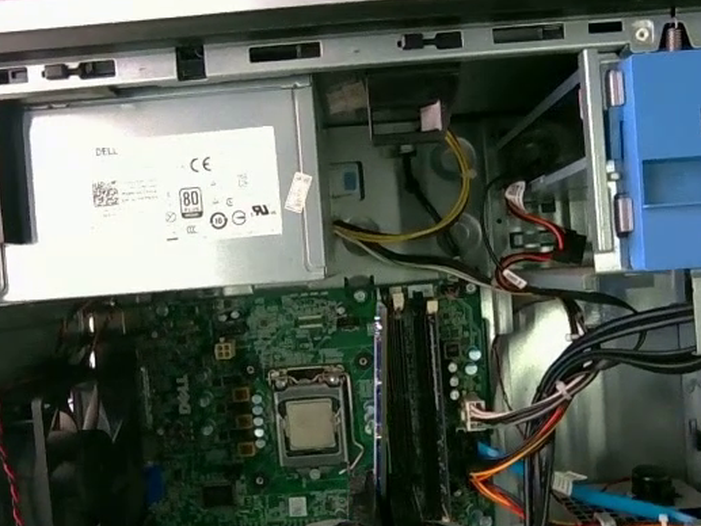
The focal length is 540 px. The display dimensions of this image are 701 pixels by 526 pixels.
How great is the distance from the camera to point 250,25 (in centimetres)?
20.0

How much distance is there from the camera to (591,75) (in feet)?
0.673

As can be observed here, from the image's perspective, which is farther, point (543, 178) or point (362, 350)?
point (362, 350)

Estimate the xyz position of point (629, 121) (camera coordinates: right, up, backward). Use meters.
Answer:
(0.105, 0.053, -0.203)

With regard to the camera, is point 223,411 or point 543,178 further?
point 223,411

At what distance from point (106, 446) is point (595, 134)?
0.266m

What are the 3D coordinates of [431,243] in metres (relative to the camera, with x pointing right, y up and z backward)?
(0.054, 0.013, -0.362)

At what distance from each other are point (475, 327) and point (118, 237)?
0.230 m

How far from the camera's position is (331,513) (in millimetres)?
351

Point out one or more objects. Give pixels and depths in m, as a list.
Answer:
- grey power supply (162,190): 0.214 m
- blue drive bracket (682,156): 0.199 m
- socket (312,420): 0.346 m

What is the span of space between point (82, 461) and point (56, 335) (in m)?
0.065

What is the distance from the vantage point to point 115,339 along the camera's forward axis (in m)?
0.321

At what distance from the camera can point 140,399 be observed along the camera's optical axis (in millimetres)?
354

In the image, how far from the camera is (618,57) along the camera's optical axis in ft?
0.688

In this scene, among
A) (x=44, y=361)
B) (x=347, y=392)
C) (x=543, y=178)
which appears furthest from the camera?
(x=347, y=392)

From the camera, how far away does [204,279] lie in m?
0.213

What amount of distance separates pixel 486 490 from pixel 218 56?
0.904 feet

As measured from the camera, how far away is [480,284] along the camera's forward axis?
343mm
